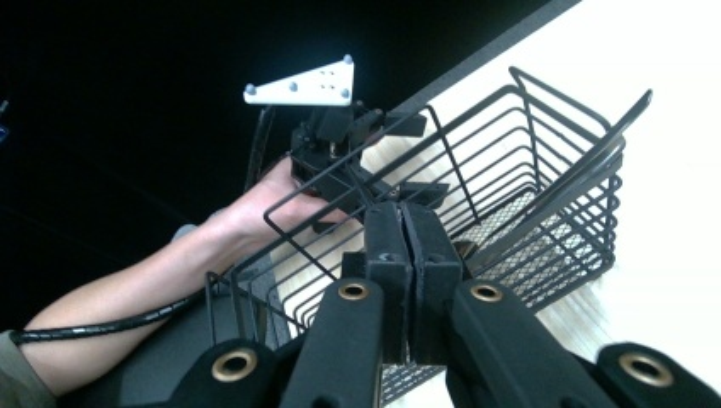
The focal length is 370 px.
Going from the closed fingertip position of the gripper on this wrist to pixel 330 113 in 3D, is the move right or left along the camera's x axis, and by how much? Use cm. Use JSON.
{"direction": "left", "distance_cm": 3.0}

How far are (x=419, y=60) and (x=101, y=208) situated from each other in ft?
3.664

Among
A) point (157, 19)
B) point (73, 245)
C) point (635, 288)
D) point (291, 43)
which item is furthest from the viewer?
point (73, 245)

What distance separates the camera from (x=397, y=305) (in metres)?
0.080

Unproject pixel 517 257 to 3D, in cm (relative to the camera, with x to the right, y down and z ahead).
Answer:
(12.1, 4.1, 28.4)

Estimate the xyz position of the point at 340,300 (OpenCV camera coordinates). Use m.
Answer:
(-0.004, 0.018, 0.069)

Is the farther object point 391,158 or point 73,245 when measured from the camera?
point 73,245

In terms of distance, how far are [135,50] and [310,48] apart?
43.5cm

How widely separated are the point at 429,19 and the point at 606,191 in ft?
3.480

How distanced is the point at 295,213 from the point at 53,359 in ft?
0.847

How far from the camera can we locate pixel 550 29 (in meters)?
0.408

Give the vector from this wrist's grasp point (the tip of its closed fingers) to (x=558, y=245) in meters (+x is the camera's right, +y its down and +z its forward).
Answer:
(0.133, 0.023, 0.151)

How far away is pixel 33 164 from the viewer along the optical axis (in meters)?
0.997

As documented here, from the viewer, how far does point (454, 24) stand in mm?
1139

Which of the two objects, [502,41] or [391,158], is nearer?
[391,158]

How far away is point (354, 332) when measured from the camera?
0.060 m

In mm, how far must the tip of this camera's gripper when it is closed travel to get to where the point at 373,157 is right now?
312

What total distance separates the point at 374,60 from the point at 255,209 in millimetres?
936

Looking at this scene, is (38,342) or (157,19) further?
(157,19)

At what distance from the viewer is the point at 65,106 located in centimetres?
94.1

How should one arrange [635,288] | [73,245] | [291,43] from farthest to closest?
[73,245] > [291,43] > [635,288]

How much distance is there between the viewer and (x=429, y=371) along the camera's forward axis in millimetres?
238

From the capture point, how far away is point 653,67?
32.3cm

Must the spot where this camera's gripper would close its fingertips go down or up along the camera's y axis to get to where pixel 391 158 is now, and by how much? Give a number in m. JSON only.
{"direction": "up", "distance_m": 0.056}

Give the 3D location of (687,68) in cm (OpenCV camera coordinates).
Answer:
(27.4, -11.3, 30.7)

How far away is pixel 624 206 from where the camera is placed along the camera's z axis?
27.0cm

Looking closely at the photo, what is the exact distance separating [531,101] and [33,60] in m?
1.095
